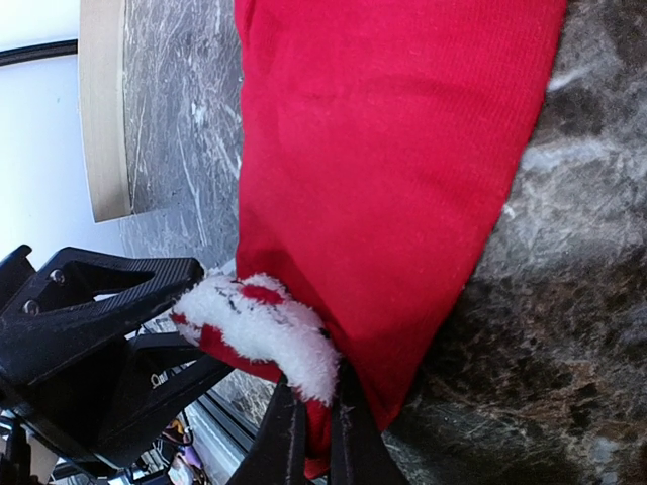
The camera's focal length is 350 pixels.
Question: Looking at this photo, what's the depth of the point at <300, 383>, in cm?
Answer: 6.4

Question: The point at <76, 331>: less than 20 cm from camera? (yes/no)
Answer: yes

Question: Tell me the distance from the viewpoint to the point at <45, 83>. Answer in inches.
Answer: 25.1

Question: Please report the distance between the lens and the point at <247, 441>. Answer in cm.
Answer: 21.3

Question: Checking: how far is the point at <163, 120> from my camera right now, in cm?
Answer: 19.9

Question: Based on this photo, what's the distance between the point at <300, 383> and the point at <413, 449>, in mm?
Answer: 43

